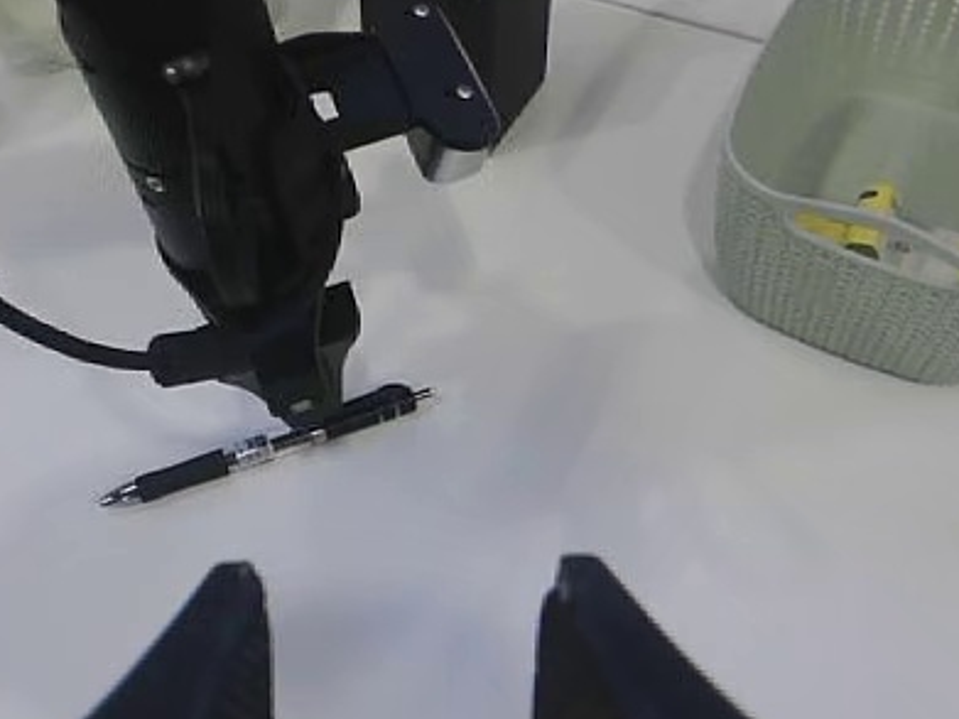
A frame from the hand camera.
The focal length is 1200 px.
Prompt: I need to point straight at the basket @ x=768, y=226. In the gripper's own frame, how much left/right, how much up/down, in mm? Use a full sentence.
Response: The in-plane displacement from the gripper axis to the basket @ x=768, y=226 amounts to 158 mm right and 87 mm down.

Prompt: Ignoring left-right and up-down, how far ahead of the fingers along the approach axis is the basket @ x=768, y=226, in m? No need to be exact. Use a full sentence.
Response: Moving straight along its axis, the tool tip reaches the level of the basket @ x=768, y=226 after 0.36 m.

